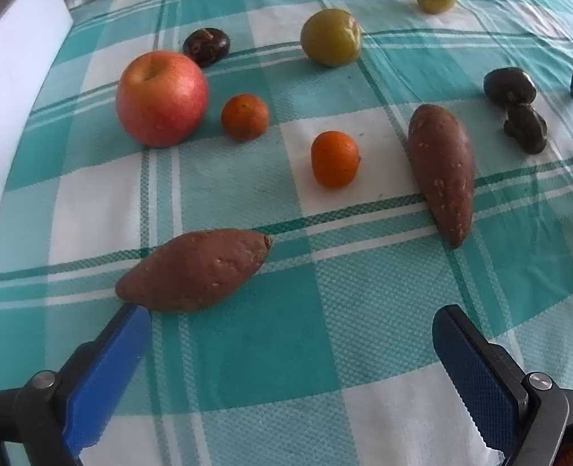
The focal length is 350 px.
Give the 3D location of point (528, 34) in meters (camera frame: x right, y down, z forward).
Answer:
(0.285, -0.225, 0.280)

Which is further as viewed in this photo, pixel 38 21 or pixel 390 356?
pixel 38 21

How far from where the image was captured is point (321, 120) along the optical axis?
230 mm

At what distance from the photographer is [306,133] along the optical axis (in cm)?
22.5

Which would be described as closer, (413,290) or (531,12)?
(413,290)

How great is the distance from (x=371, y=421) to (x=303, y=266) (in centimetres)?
9.0

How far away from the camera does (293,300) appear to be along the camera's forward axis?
178mm

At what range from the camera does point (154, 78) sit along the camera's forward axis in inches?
7.29

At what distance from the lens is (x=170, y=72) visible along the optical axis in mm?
187

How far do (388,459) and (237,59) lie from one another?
11.94 inches

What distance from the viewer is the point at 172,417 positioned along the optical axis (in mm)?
155

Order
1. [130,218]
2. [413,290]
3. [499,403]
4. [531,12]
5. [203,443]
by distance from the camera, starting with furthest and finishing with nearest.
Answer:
[531,12], [130,218], [413,290], [203,443], [499,403]

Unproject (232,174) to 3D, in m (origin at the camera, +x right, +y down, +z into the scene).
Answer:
(-0.034, -0.036, 0.215)

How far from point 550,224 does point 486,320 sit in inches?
3.52

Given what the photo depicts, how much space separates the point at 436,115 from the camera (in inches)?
7.30

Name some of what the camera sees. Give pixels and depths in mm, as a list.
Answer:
- big red apple (161, 97): 187 mm
- glossy tangerine (334, 159): 183 mm
- reddish-brown sweet potato (195, 270): 152 mm
- bench (270, 364): 165 mm

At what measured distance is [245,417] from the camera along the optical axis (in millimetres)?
154
